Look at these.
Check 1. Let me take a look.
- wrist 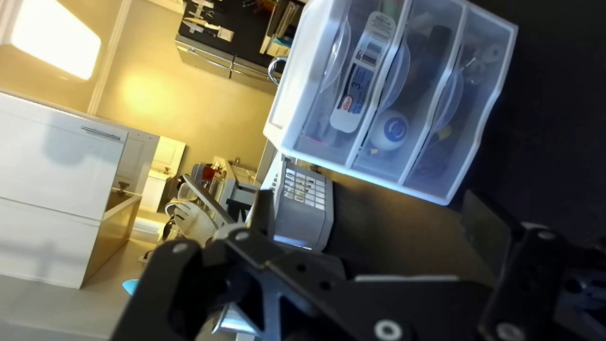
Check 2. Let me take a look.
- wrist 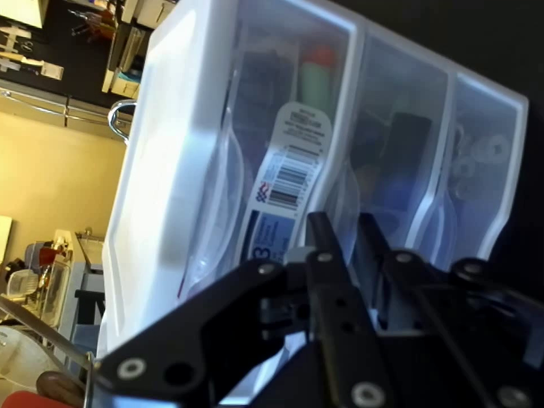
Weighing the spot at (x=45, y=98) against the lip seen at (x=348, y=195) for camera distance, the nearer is the lip seen at (x=348, y=195).
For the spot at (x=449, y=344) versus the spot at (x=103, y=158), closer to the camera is the spot at (x=449, y=344).
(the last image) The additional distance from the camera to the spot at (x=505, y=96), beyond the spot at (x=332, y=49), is 2.6 cm.
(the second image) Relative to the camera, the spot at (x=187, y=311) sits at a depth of 10.1 cm.
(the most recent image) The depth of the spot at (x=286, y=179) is 16.7 cm.
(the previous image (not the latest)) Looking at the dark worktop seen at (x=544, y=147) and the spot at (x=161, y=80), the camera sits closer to the dark worktop seen at (x=544, y=147).
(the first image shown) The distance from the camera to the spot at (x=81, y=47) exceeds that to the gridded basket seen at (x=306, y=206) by 244.7 cm.
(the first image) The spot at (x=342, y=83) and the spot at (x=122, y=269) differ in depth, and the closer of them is the spot at (x=342, y=83).
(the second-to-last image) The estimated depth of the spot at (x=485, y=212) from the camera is 13.8 cm.
